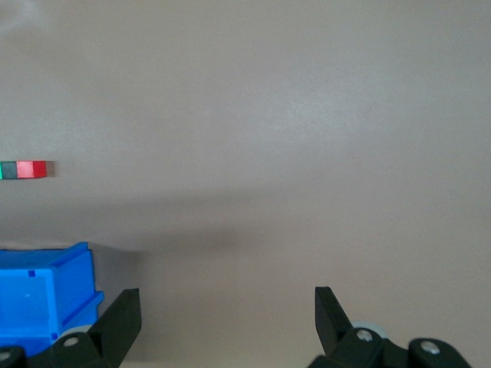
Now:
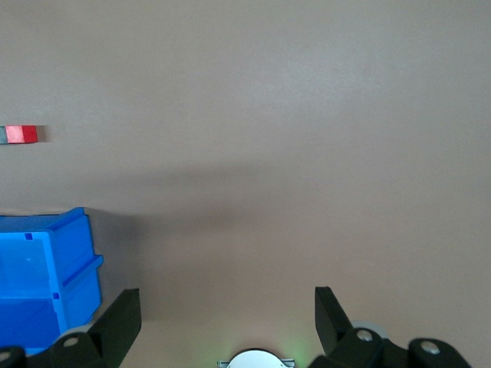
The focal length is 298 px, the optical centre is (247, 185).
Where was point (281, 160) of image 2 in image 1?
[286, 198]
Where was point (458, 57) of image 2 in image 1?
[455, 101]
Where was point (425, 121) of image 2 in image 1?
[426, 161]
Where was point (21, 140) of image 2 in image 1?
[31, 175]
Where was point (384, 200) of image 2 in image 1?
[389, 238]
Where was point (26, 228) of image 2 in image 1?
[29, 265]
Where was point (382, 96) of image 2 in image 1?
[384, 137]
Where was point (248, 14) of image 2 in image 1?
[255, 60]
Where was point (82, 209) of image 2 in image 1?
[86, 244]
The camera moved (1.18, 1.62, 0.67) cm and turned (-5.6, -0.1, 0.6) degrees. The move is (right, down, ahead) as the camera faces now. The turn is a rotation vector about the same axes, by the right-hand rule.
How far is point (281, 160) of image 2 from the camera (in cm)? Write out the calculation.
Same point in image 1: (286, 198)
Lens distortion: small
Without the rotation = (286, 198) rotated by (5.6, 0.1, -0.6) degrees = (287, 168)
Parallax in y = 168 - 160 = 8 px, too small to triangulate
Depth by eye ~ 60.0 cm
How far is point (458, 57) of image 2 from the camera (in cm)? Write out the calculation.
Same point in image 1: (455, 101)
Lens distortion: small
Without the rotation = (455, 101) rotated by (5.6, 0.1, -0.6) degrees = (462, 66)
Parallax in y = 66 - 57 = 9 px, too small to triangulate
Depth by eye ~ 53.5 cm
